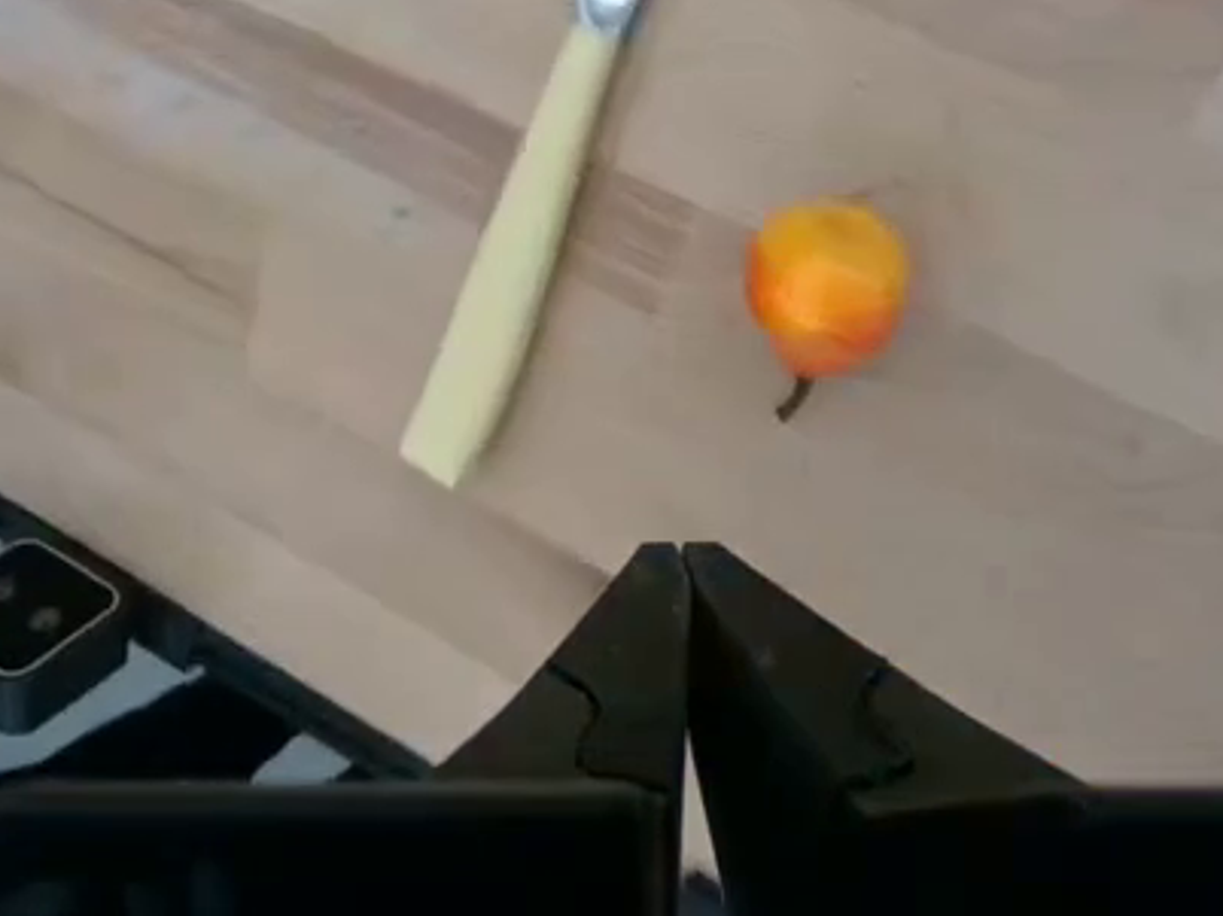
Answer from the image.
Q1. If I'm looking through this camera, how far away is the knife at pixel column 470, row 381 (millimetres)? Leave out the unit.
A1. 237

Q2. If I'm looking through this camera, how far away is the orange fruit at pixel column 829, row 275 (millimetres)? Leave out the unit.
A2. 180

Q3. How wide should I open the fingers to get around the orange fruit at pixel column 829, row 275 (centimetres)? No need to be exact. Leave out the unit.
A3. 3

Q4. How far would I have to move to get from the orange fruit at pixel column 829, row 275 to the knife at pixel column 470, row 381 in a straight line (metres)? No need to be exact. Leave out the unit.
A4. 0.09

